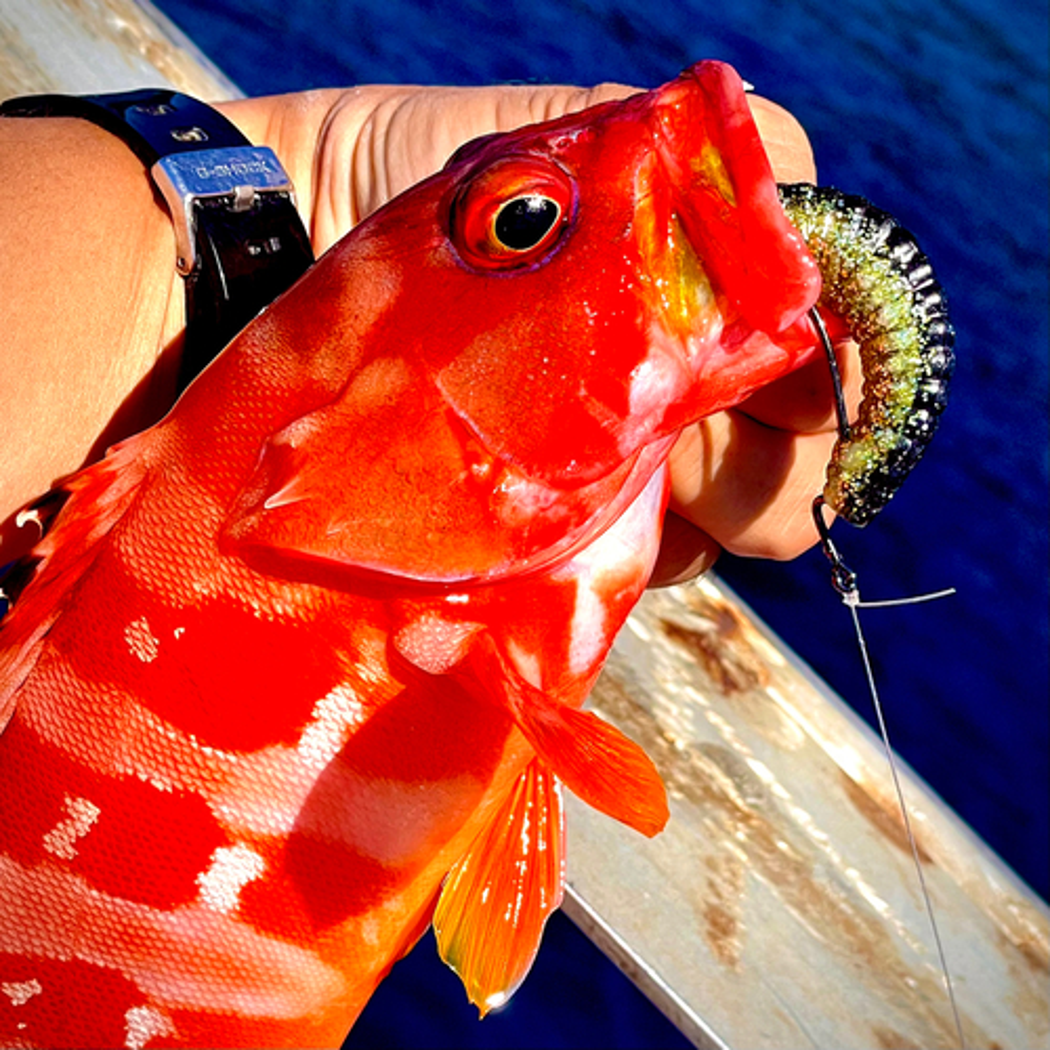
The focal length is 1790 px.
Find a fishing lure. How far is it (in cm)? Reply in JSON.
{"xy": [885, 343], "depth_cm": 28.8}
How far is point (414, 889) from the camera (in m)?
0.316
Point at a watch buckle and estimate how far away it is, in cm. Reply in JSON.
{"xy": [215, 183], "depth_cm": 33.1}
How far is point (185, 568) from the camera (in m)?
0.293
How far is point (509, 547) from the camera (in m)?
0.284
